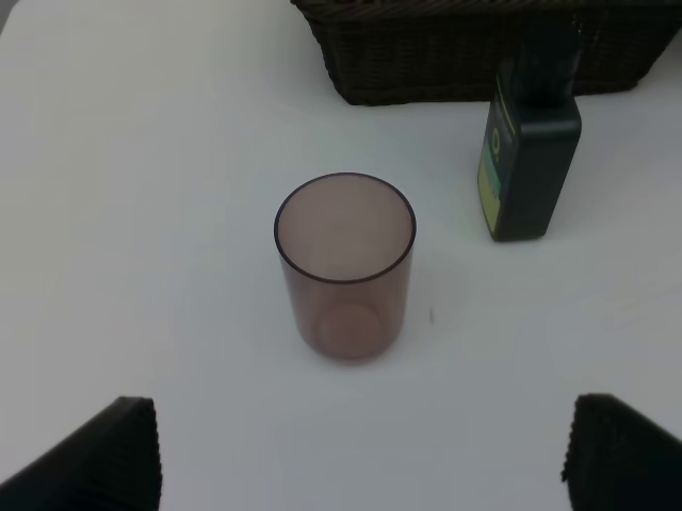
the mauve cup depth along approach from the jaw tips ... 0.247m
the bottle forward distance from tips along the gripper's pointing direction ... 0.245m
